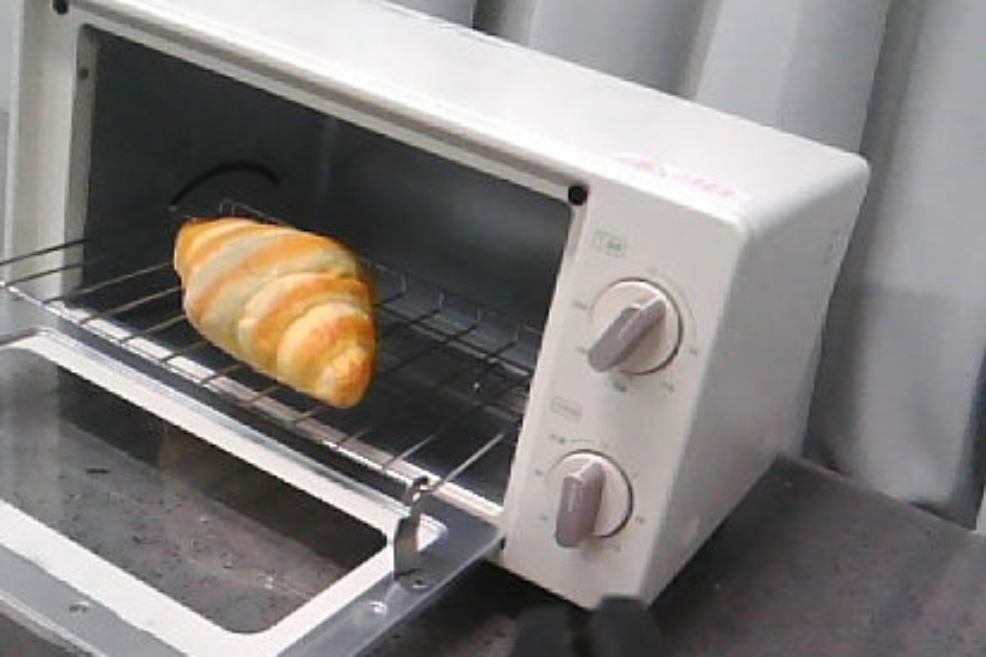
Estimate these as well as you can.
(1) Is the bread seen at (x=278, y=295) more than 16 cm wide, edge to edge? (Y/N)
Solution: N
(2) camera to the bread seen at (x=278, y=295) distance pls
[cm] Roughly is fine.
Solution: 49
